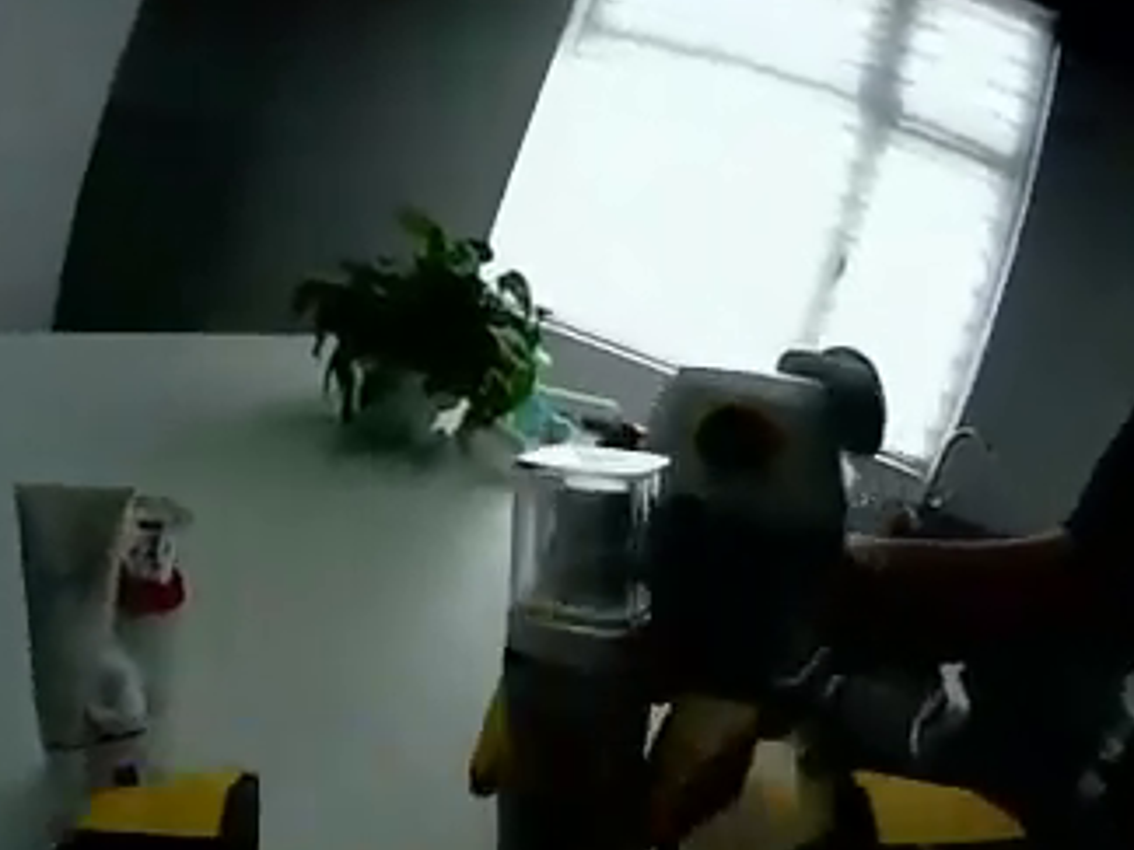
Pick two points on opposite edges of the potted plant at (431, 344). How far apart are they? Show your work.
Physical size ≈ 33.2 cm
Endpoints: (374, 260), (486, 425)
Apparent size = √((486 - 374)² + (425 - 260)²) = 199 px
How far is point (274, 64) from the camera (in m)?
2.832
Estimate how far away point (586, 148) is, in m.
2.572
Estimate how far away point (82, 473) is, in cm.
67.0
